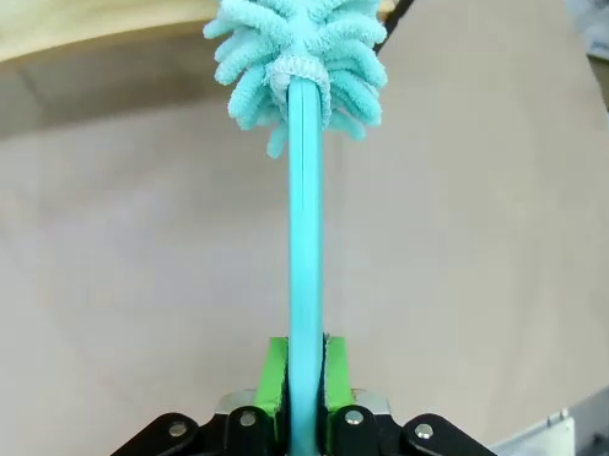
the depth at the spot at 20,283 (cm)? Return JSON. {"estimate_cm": 36.0}
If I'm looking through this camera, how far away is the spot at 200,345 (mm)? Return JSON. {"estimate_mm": 388}
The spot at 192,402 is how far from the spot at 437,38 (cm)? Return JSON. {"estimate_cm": 48.2}
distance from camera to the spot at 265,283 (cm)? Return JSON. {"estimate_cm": 40.8}
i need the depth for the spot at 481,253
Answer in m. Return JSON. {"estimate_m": 0.458}
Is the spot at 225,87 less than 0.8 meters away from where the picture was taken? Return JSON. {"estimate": true}
